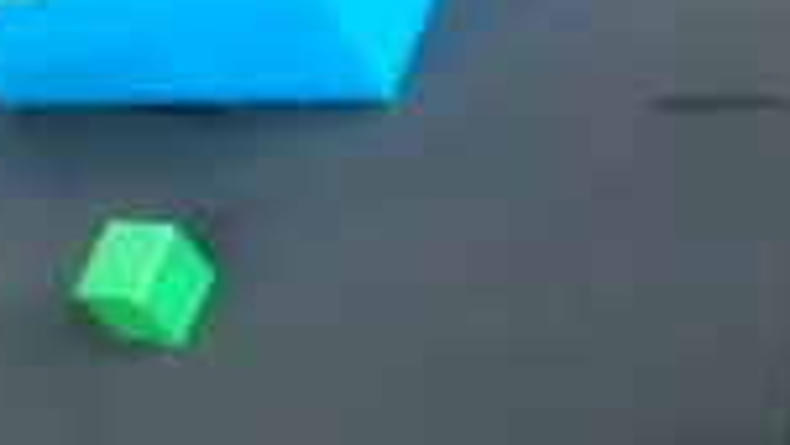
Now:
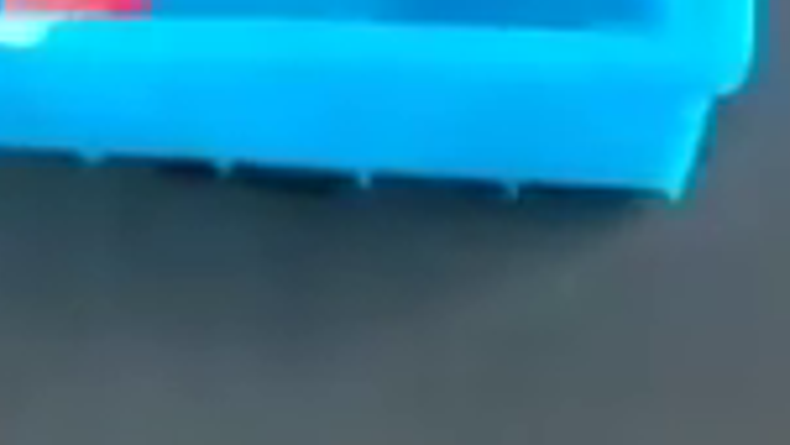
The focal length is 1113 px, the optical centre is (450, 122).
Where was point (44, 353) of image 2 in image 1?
[67, 208]
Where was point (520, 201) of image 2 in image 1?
[325, 117]
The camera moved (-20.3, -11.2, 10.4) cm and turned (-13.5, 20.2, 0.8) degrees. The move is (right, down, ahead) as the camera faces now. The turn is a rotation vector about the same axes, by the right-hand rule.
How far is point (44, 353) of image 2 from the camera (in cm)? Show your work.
Same point in image 1: (67, 208)
Lens distortion: too large to triangulate
Estimated depth ≈ 25.0 cm
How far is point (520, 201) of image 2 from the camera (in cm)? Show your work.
Same point in image 1: (325, 117)
Lens distortion: small
With the camera's turn undone = (325, 117) rotated by (13.5, -20.2, -0.8) degrees = (-123, -164)
Disparity in x = -123 − 520 = -643 px
Pixels from centre = -123 − 450 = -573 px
Depth = (focal length × move right − pixels from centre × move ahead) ÷ disparity = (1113 × (-20.3) − (-573) × 10.4) ÷ (-643) = (-22593.9 − (-5959.2)) ÷ (-643) = -16634.7 ÷ (-643) = 25.9 cm
